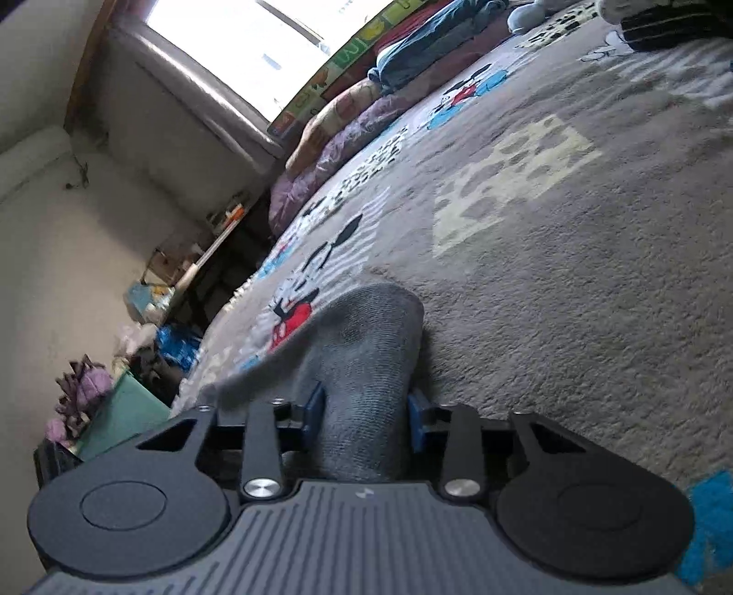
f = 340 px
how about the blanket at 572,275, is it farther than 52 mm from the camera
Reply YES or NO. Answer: YES
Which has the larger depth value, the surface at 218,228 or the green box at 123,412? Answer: the surface at 218,228
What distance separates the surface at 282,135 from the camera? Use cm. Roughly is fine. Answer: 156 cm
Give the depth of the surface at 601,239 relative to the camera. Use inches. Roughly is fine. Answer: 5 in
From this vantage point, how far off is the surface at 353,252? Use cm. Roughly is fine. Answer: 36 cm
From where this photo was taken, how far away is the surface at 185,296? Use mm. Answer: 1321 mm
